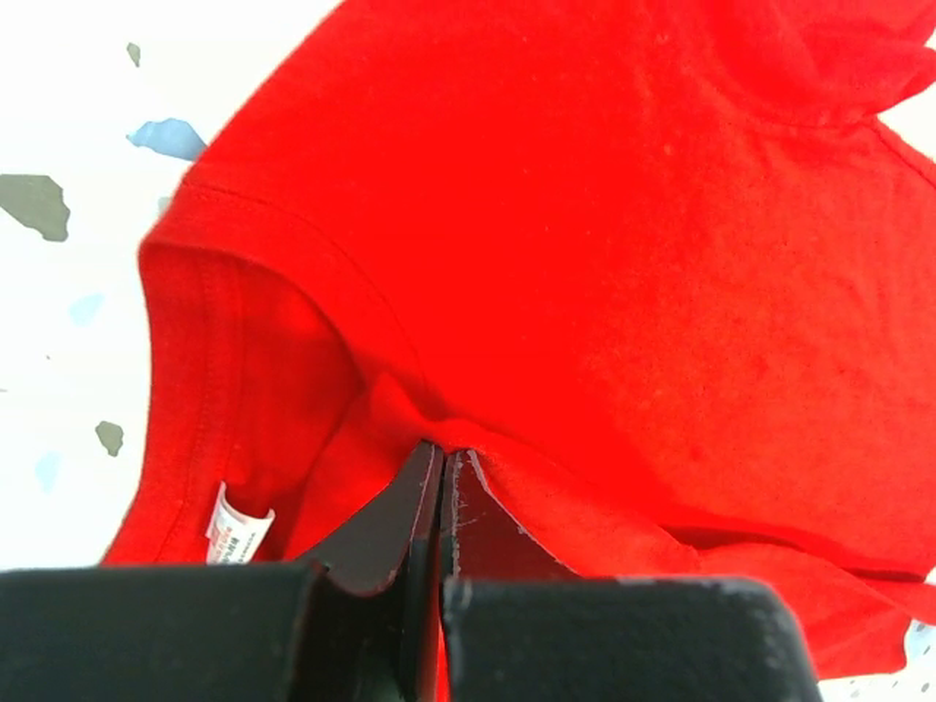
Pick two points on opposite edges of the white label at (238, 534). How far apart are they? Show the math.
Actual size ≈ 1.7 cm
Endpoints: (211, 521), (258, 544)
Size in the image = √((258 - 211)² + (544 - 521)²) = 52 px
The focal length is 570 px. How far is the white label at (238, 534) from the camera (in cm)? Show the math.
Distance = focal length · actual size / size in the image = 570 · 1.7 / 52 = 18.6 cm
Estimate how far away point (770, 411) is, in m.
0.318
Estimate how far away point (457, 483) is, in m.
0.109
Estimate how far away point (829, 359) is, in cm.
32.9
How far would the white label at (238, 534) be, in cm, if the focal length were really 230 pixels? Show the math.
Distance = focal length · actual size / size in the image = 230 · 1.7 / 52 = 7.5 cm
